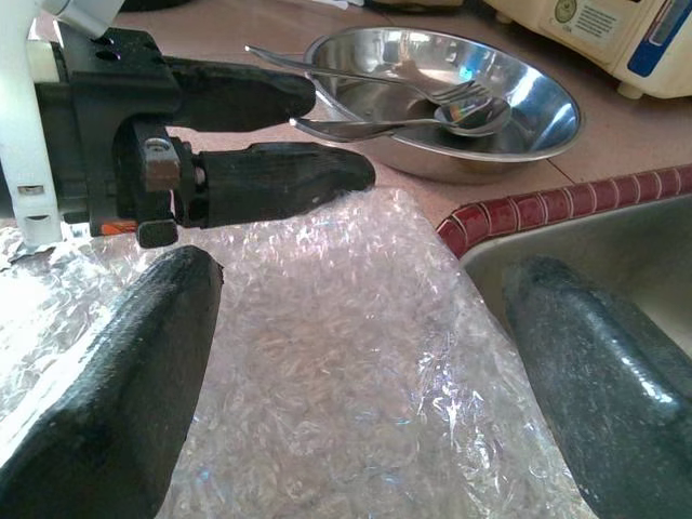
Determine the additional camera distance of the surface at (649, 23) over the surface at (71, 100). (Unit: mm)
186 millimetres

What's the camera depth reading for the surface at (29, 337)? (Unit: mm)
125 millimetres

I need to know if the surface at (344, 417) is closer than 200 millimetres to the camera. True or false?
True

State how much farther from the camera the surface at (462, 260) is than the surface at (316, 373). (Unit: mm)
105 millimetres

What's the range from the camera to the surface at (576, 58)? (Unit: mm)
392 millimetres

